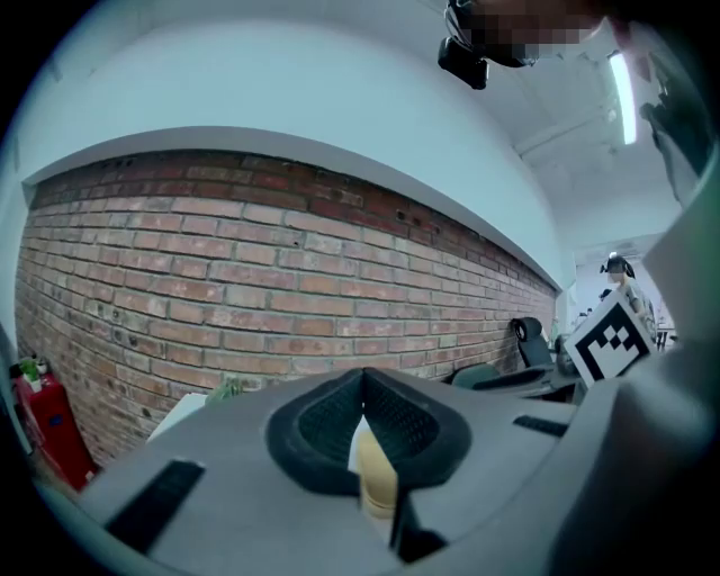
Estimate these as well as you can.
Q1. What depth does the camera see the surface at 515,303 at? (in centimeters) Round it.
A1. Approximately 94 cm

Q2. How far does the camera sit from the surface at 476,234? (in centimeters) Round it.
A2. Approximately 77 cm

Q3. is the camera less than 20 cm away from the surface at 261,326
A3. No

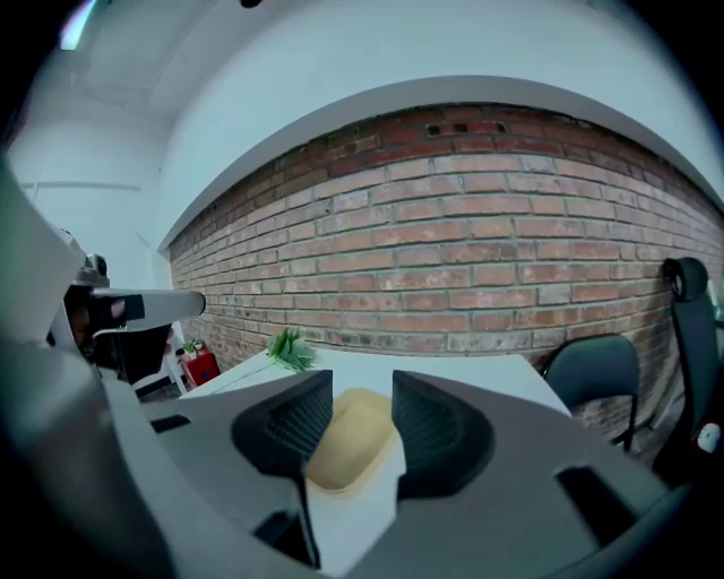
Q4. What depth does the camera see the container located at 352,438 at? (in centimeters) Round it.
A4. Approximately 21 cm

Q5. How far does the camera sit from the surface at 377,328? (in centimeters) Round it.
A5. Approximately 47 cm

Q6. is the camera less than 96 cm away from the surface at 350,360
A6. Yes

